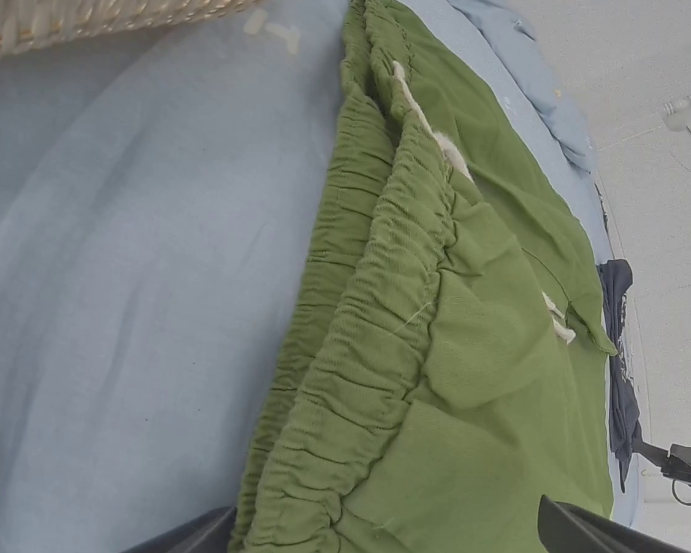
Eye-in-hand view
What's the distance from my viewpoint to the surface at (292,400) (millimetres)?
Answer: 90 mm.
What's the distance from my viewpoint to the surface at (491,126) (millimetres)?
Answer: 191 mm.
What's the distance from my viewpoint to the surface at (360,351) (millimetres)?
Answer: 84 mm.
What's the distance from my viewpoint to the surface at (145,267) (millimetres)?
Answer: 86 mm.
What's the distance from my viewpoint to the surface at (233,359) (millimetres)?
Answer: 92 mm.
